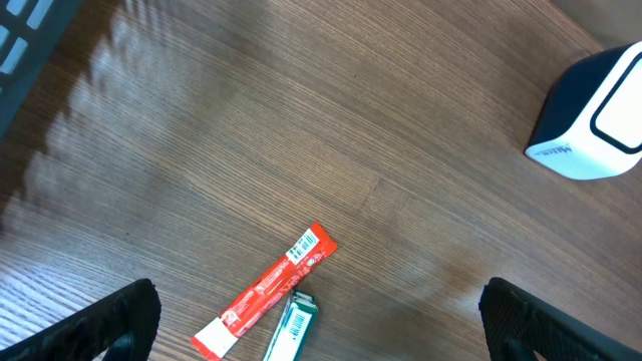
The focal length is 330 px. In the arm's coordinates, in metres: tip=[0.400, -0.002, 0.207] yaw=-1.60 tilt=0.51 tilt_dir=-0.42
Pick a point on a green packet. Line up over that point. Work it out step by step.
Green packet: pixel (299, 312)
Where the gripper would land: (270, 219)
Gap right in the image ≈ 0.023 m
Gap up in the image ≈ -0.077 m
Image right, in the arm's axes = (cos(yaw), sin(yaw)) = (cos(-1.60), sin(-1.60)) = (-0.029, -1.000)
Image up, in the arm's axes = (-sin(yaw), cos(yaw)) = (1.000, -0.029)
Move = gap right * image right + gap up * image up = 0.023 * (-0.029, -1.000) + (-0.077) * (1.000, -0.029) = (-0.078, -0.021) m
Target = tip + move = (0.400, -0.002) + (-0.078, -0.021) = (0.322, -0.023) m
Distance to move = sqrt((-0.078)^2 + (-0.021)^2) = 0.081 m
Lined up before moving (within 0.02 m)? 0.081 >= 0.02, so no
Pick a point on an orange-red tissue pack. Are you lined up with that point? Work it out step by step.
Orange-red tissue pack: pixel (215, 340)
Where the gripper would land: (270, 219)
Gap right in the image ≈ -0.049 m
Gap up in the image ≈ -0.111 m
Image right, in the arm's axes = (cos(yaw), sin(yaw)) = (cos(-1.60), sin(-1.60)) = (-0.029, -1.000)
Image up, in the arm's axes = (-sin(yaw), cos(yaw)) = (1.000, -0.029)
Move = gap right * image right + gap up * image up = -0.049 * (-0.029, -1.000) + (-0.111) * (1.000, -0.029) = (-0.110, 0.052) m
Target = tip + move = (0.400, -0.002) + (-0.110, 0.052) = (0.290, 0.050) m
Distance to move = sqrt((-0.110)^2 + 0.052^2) = 0.122 m
Lined up (within 0.02 m)? 0.122 >= 0.02, so no
